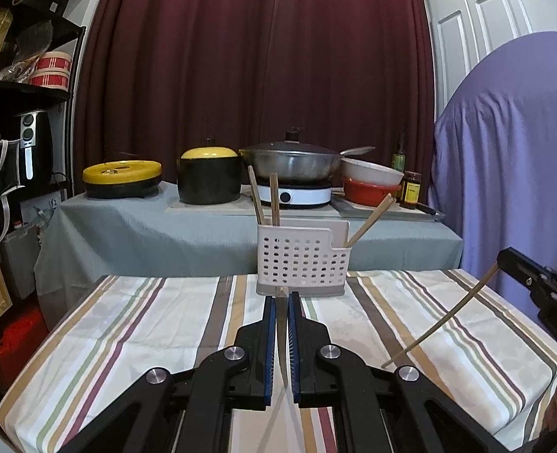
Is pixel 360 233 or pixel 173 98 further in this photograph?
pixel 173 98

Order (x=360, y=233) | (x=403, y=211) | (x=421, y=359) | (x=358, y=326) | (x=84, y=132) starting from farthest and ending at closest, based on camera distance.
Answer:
(x=84, y=132), (x=403, y=211), (x=360, y=233), (x=358, y=326), (x=421, y=359)

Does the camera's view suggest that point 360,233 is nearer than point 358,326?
No

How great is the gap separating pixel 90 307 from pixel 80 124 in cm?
97.8

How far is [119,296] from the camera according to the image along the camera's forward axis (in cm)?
44.0

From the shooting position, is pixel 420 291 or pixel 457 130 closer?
pixel 420 291

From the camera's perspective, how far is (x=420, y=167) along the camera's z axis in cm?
98.0

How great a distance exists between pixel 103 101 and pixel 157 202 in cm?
73.1

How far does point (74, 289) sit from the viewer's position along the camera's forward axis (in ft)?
1.91

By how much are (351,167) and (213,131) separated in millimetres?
656

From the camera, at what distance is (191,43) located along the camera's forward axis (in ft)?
2.98

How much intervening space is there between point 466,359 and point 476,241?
1.891 ft

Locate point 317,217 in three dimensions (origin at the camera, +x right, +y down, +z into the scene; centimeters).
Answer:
(11.1, -2.8, 71.8)

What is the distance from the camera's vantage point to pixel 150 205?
0.70m

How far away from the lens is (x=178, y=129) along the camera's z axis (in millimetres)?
1046

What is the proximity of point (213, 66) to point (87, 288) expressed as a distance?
3.350ft

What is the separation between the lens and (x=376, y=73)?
3.260ft

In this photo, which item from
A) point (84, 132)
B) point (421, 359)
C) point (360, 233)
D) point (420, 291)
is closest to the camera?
point (421, 359)

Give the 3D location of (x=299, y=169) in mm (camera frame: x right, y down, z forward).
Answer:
(57, -153, 668)

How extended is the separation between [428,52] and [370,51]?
0.29 m

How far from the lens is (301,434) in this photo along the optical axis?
20.6 cm

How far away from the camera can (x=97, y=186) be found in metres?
0.63

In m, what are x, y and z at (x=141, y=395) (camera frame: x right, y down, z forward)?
(-0.037, 0.045, 0.049)
